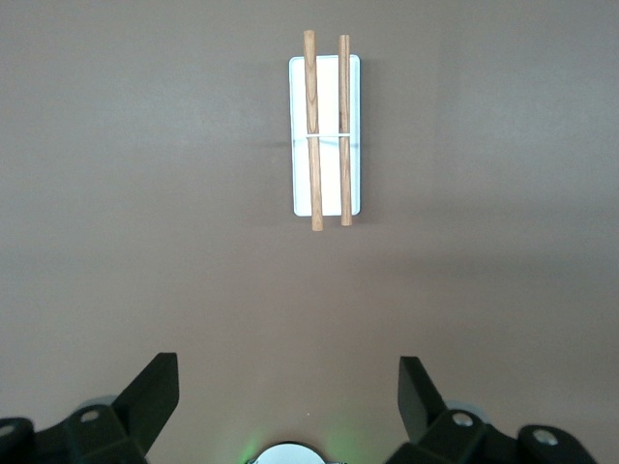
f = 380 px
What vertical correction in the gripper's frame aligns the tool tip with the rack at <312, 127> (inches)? 7 inches up
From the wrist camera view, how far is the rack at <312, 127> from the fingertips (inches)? Approximately 14 inches
